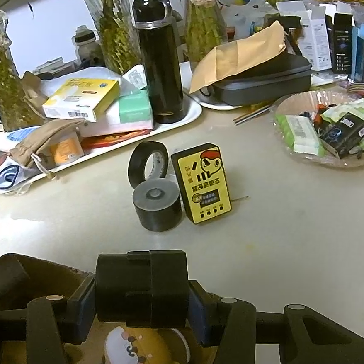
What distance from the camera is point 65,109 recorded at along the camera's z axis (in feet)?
1.66

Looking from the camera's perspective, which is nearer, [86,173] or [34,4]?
[86,173]

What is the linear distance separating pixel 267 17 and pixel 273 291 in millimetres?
651

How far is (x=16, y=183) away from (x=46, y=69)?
0.65 metres

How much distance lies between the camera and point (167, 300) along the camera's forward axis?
106mm

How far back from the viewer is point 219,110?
61.5 centimetres

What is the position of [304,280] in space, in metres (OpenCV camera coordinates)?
(0.137, 0.104, 0.312)

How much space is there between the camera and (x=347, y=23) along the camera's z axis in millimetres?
595

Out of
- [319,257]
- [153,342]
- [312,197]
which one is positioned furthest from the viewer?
[312,197]

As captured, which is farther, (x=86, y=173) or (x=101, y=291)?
(x=86, y=173)

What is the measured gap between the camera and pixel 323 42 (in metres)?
0.65

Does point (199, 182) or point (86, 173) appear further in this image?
point (86, 173)

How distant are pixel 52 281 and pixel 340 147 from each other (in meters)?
0.43

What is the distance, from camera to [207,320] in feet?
0.29

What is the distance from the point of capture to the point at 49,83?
0.63 meters

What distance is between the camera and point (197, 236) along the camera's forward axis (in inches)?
14.86

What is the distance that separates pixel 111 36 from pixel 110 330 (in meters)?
0.55

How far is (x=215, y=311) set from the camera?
0.09m

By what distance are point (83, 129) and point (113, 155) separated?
2.94 inches

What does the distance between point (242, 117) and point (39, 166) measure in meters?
0.37

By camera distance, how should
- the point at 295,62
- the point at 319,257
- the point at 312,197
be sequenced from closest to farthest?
the point at 319,257
the point at 312,197
the point at 295,62

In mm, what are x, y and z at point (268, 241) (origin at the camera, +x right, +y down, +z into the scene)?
(106, 69, 358)

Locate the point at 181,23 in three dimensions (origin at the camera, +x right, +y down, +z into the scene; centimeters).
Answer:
(1.2, -52.2, 93.3)
